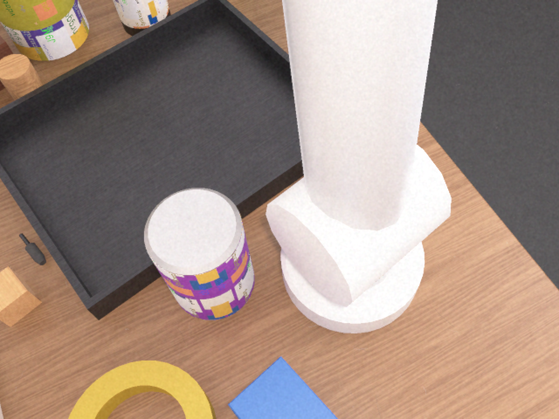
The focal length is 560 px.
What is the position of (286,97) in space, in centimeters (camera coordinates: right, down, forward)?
(0.7, -12.4, 61.8)

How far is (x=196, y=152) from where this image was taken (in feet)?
1.927

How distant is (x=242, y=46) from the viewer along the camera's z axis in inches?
25.95

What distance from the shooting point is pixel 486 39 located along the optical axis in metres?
1.833

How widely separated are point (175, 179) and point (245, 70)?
0.524ft

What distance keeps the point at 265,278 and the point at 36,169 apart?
0.269m

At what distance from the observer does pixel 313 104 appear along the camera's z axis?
0.293m

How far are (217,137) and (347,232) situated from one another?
264 millimetres

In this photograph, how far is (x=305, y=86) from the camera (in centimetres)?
28.7

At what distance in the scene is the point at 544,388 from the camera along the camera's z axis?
1.490 feet

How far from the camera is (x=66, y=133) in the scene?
0.609 meters

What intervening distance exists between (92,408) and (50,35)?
41.0 centimetres

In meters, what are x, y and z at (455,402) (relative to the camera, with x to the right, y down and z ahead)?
(0.144, 0.158, 0.453)

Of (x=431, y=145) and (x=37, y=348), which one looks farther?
(x=431, y=145)

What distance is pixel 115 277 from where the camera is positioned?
0.522m
